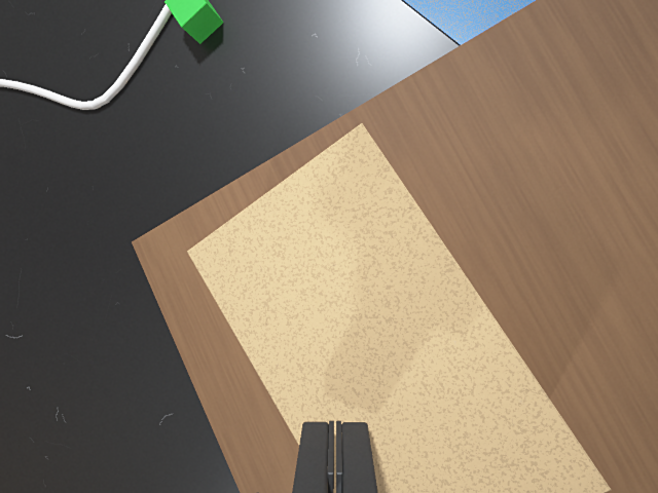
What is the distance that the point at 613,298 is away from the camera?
0.225 metres

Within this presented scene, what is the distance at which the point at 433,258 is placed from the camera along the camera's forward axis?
169mm

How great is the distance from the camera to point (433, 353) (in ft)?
0.554

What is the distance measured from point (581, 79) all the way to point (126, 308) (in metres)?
0.358

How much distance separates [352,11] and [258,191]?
14.0cm

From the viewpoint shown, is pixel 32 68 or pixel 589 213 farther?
pixel 32 68

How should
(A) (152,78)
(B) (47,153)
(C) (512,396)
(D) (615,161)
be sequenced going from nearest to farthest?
(C) (512,396)
(D) (615,161)
(A) (152,78)
(B) (47,153)

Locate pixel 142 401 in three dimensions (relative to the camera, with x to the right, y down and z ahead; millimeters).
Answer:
(-149, 124, 305)

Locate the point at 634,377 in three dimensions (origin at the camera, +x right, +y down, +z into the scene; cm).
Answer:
(17.9, 7.7, 22.3)

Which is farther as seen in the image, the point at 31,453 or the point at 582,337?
the point at 31,453

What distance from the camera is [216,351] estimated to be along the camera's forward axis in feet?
0.942

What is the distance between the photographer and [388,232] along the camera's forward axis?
17.3 centimetres

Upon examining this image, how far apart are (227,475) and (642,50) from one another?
1.282 ft

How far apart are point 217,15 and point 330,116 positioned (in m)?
0.113

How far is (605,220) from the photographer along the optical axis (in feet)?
0.742

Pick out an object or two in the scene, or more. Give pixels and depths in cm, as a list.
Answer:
- box (385,334): 17.4 cm
- block (195,16): 26.8 cm

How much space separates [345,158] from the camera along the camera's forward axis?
178 millimetres

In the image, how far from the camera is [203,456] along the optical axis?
29.3 centimetres
